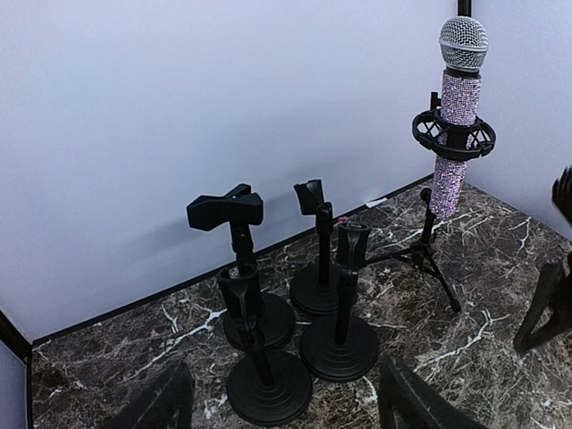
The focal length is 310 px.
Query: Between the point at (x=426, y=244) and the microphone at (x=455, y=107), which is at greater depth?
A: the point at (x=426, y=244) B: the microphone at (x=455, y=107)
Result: A: the point at (x=426, y=244)
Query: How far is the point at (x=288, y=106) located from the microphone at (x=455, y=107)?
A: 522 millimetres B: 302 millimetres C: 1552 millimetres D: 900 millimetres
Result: B: 302 millimetres
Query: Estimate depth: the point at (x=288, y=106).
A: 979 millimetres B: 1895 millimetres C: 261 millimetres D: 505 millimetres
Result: D: 505 millimetres
